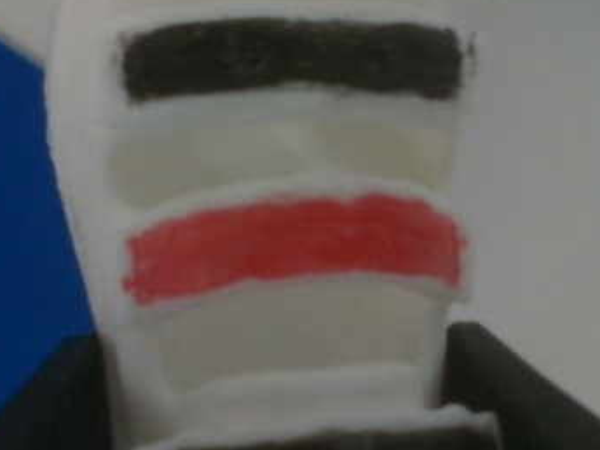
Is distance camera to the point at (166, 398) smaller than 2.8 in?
No.
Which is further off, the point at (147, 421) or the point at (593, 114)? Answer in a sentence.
The point at (593, 114) is deeper.
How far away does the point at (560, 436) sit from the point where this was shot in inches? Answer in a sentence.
It's 3.4 in away.
